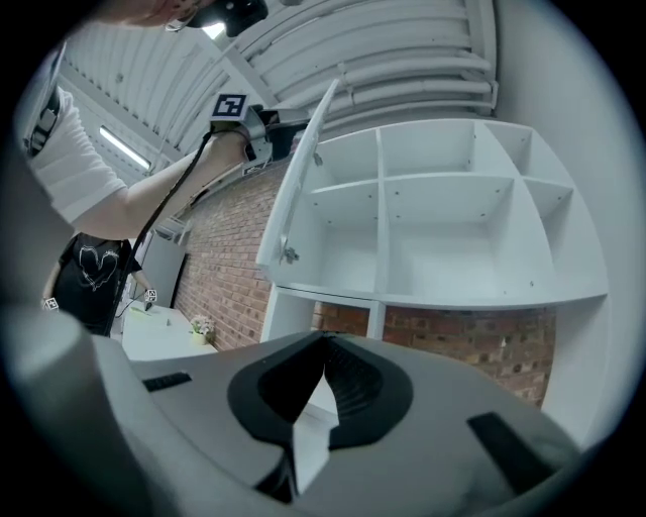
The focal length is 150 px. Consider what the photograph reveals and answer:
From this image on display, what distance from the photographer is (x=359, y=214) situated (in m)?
0.557

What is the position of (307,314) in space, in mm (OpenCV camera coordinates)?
(-62, 217, 545)

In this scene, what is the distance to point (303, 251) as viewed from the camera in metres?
0.530

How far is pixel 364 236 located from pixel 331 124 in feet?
3.362

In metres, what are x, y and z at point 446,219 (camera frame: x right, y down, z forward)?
(0.451, -0.135, 0.463)

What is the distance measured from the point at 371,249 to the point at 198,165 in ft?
1.870

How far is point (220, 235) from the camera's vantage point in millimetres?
1367

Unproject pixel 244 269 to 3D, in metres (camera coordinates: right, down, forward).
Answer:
(-0.555, 0.089, 0.997)

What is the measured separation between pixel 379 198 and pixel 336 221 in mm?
277

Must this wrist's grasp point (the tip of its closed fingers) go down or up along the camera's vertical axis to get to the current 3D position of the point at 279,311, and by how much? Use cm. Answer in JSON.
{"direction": "down", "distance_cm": 10.6}

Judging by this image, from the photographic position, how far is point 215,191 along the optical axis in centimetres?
208.1

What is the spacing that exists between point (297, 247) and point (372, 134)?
55.1 centimetres

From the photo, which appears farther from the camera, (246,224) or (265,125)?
(246,224)

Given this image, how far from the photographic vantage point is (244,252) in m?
1.062

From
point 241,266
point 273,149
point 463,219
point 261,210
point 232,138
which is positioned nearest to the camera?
point 232,138

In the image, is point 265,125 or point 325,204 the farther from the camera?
point 325,204

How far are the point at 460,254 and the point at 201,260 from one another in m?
2.091

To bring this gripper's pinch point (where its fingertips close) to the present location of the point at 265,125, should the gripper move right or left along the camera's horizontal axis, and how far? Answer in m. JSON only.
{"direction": "left", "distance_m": 0.099}

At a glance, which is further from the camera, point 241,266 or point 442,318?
point 241,266

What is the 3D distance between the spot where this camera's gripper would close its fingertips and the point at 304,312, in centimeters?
44.9

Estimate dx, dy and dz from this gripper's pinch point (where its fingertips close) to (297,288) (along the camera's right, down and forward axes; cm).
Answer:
(-6.2, 3.0, 28.3)

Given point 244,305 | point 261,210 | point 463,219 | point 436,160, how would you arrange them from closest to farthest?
point 463,219 → point 436,160 → point 244,305 → point 261,210

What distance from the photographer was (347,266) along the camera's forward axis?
0.591m

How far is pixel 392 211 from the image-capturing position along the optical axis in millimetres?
499

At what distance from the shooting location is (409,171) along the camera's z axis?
2.029 ft

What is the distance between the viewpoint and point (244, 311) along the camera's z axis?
34.10 inches

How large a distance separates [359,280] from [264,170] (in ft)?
5.116
